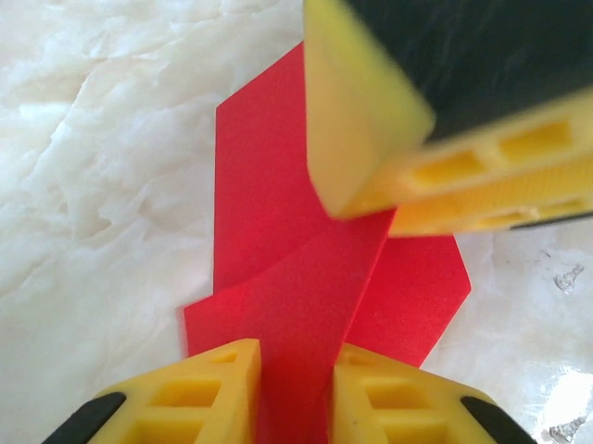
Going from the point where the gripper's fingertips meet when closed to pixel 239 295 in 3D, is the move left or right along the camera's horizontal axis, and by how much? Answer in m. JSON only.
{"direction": "left", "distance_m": 0.017}

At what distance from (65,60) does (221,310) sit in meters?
0.165

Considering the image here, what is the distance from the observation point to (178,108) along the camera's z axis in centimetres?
17.6

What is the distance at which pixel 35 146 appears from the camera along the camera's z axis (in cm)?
16.8

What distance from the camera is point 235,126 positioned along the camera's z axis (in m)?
0.164

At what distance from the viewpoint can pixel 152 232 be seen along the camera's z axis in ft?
0.491

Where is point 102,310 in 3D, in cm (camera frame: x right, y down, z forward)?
(-7.1, 3.2, 13.7)

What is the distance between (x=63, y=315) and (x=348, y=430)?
0.122 metres

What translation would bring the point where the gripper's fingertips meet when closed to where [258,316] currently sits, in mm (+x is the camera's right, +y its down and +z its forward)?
(-10, -8, 10)

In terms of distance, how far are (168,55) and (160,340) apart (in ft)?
0.475

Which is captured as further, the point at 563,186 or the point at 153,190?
the point at 153,190

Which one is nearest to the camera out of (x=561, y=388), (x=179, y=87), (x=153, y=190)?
(x=561, y=388)

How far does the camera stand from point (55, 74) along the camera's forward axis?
18.7cm

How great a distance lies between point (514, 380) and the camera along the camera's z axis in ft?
0.407

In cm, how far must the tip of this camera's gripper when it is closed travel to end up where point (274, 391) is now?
0.9

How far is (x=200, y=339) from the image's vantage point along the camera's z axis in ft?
0.413

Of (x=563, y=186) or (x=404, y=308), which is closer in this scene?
(x=563, y=186)

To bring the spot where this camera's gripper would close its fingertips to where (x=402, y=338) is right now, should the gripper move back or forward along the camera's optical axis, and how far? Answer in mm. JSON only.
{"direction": "forward", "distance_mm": 36}

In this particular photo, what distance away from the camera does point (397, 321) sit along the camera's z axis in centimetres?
13.1

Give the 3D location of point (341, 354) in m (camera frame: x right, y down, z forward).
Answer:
(0.011, 0.029, 0.081)

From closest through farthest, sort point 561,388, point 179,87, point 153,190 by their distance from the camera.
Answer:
1. point 561,388
2. point 153,190
3. point 179,87

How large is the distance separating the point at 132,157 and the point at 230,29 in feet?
0.303

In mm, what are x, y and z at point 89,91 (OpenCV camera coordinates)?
(-101, -68, 182)

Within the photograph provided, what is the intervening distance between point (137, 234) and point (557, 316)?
0.539 feet

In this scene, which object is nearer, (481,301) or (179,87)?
(481,301)

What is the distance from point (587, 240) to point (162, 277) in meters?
0.170

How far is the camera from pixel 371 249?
7.8 cm
